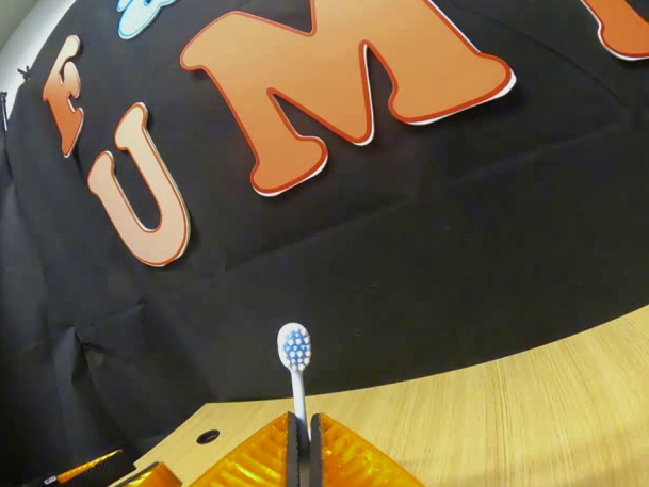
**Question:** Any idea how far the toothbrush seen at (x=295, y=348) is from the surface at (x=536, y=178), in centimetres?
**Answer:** 31.9

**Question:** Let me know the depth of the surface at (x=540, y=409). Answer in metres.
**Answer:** 0.274

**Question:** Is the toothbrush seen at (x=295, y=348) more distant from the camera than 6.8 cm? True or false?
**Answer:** true

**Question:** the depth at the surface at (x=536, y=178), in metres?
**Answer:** 0.306

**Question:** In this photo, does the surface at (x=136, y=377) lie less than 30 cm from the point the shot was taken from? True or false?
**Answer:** false

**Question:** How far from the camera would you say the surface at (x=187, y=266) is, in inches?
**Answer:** 20.9

